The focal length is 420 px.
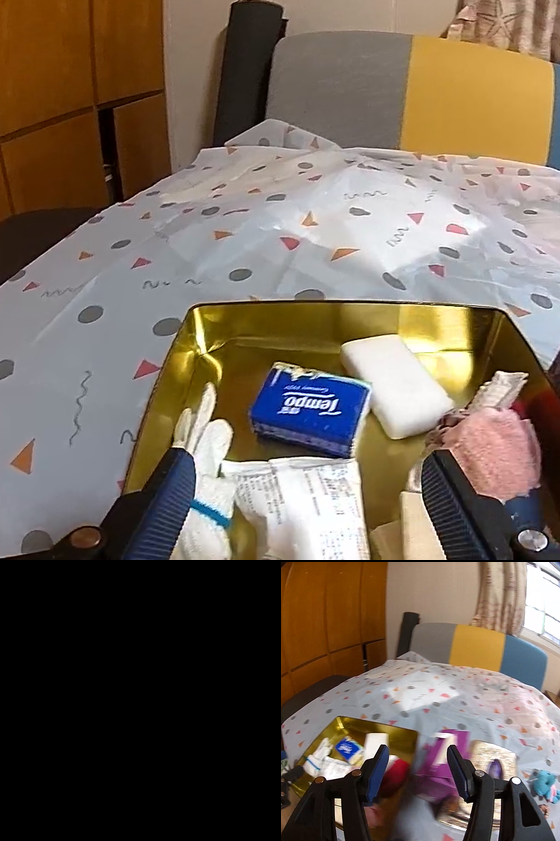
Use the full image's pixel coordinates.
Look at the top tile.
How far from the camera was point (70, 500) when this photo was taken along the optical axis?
23.5 cm

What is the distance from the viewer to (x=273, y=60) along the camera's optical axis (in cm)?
108.6

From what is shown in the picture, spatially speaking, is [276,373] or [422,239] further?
[422,239]

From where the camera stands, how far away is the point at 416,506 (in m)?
0.190

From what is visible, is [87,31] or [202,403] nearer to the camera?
[202,403]

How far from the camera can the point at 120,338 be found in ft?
1.299

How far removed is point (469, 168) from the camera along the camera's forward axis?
0.910 m

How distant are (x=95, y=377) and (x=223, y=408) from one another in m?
0.131

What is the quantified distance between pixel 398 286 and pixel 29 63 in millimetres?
1046

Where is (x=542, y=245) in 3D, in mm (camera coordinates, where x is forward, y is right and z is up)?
(633, 458, 76)

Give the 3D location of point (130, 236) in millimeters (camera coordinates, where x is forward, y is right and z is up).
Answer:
(610, -228, 70)

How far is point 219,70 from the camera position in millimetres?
1351

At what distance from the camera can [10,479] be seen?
0.808ft

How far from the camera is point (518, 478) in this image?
168 millimetres

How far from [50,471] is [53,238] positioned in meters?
0.507

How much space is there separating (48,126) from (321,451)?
110.6 centimetres

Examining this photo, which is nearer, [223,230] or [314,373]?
[314,373]
